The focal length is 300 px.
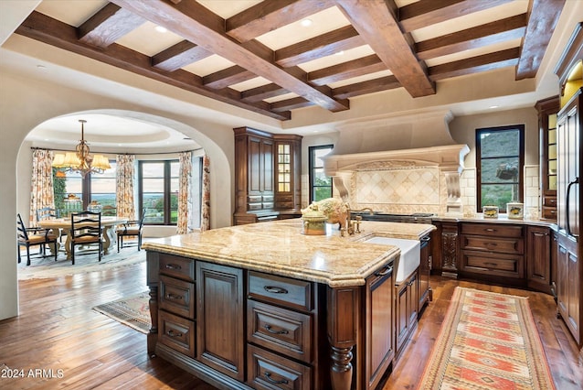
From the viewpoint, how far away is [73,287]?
13.4 ft

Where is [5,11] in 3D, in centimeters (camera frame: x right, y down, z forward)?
(-188, -120, 197)

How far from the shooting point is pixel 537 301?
11.5 ft

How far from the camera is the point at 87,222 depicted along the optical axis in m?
5.56

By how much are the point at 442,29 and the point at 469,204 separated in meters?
3.01

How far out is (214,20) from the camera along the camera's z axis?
2.49 meters

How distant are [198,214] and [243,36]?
5.90 metres

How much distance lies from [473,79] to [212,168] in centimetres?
461

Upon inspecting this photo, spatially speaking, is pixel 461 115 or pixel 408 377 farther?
pixel 461 115

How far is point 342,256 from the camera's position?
5.88ft

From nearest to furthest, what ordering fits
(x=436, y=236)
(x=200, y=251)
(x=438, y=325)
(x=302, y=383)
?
1. (x=302, y=383)
2. (x=200, y=251)
3. (x=438, y=325)
4. (x=436, y=236)

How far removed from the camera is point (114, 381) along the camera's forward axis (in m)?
2.03

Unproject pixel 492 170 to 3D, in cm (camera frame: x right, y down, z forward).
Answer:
(316, -38, 471)

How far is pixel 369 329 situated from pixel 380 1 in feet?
7.19

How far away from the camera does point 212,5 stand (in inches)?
93.9

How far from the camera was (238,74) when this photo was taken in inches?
144

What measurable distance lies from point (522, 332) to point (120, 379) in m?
3.32

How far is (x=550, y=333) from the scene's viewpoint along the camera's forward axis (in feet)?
8.81

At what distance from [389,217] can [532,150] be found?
2241 millimetres

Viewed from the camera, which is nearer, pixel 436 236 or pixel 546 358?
pixel 546 358

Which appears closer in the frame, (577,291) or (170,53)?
(577,291)

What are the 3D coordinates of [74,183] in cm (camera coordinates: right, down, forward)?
(-589, -31, 813)

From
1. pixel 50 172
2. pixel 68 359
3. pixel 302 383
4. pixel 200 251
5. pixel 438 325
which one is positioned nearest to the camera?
pixel 302 383
